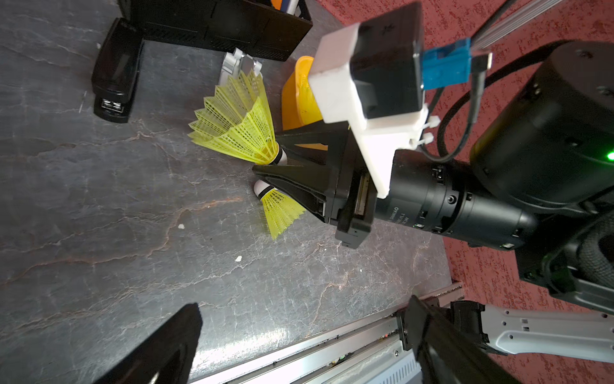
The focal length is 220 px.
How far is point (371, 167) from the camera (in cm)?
12.5
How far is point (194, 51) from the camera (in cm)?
31.4
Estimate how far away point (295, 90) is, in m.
0.337
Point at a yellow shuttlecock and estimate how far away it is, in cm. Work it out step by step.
Pixel: (282, 210)
Edge pixels: (254, 186), (289, 224)
Apparent size = √((289 - 254)² + (224 - 186)²) = 52 px
Physical size ≈ 7.3 cm
Distance = focal length · physical size / apparent size = 220 · 7.3 / 52 = 30.9 cm
